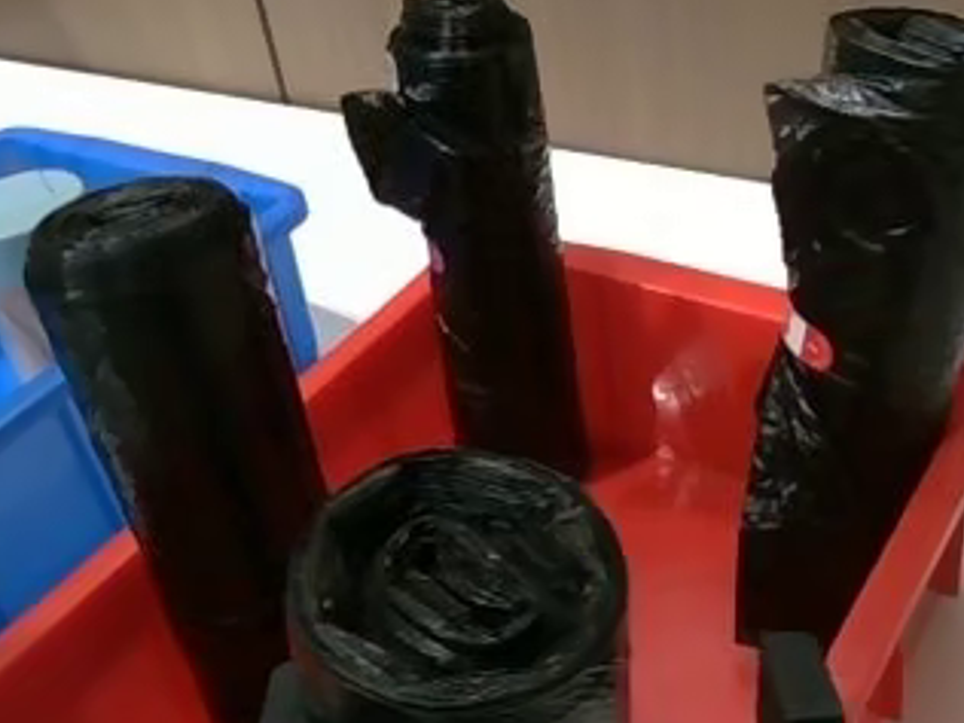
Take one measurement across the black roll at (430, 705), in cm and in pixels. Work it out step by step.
Actual size: about 4.2 cm
Opposite edges: (297, 709), (627, 701)
Size in pixels = sqrt((627 - 297)^2 + (709 - 701)^2) = 330 px
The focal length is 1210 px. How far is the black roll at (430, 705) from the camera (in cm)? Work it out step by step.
Depth = focal length * actual size / size in pixels = 1210 * 4.2 / 330 = 15.4 cm
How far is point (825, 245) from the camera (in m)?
0.271
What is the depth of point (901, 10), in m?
0.270
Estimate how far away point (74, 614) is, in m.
0.282
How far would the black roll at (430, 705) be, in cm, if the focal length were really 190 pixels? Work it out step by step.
Depth = focal length * actual size / size in pixels = 190 * 4.2 / 330 = 2.4 cm
